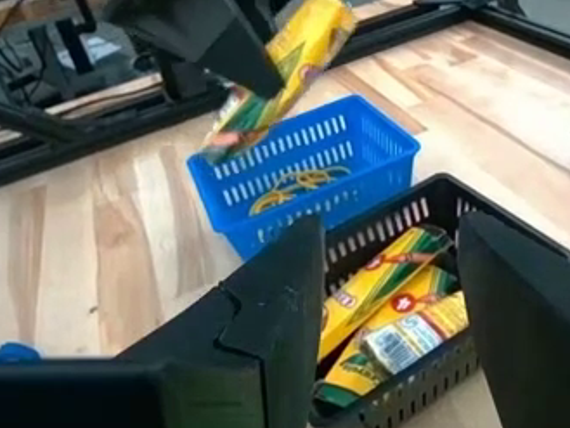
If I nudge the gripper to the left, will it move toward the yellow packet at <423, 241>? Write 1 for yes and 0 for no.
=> 0
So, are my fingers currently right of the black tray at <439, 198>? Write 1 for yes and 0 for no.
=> 0
